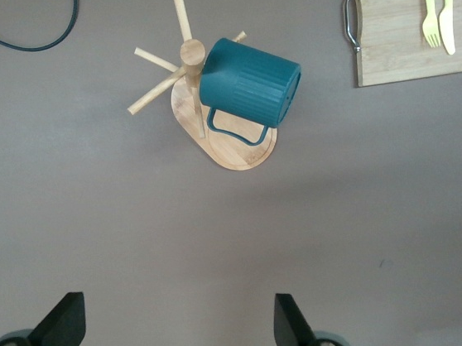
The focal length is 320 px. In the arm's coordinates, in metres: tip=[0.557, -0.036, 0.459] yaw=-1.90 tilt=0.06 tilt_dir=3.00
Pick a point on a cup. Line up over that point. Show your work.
Cup: at (252, 81)
Going straight down, the gripper lands at: (191, 187)
Offset right in the picture ~ 0.072 m
Offset up in the picture ~ 0.151 m
Picture right, in the arm's axes = (cos(yaw), sin(yaw)) = (cos(-1.90), sin(-1.90)) = (-0.323, -0.946)
Picture up, in the arm's axes = (-sin(yaw), cos(yaw)) = (0.946, -0.323)
Move = offset right * picture right + offset up * picture up = 0.072 * (-0.323, -0.946) + 0.151 * (0.946, -0.323) = (0.120, -0.117) m
Goal = tip + move = (0.557, -0.036) + (0.120, -0.117) = (0.677, -0.153) m
Distance to move = sqrt(0.120**2 + (-0.117)**2) = 0.168 m
Lined up already (within 0.02 m)? 0.168 >= 0.02, so no
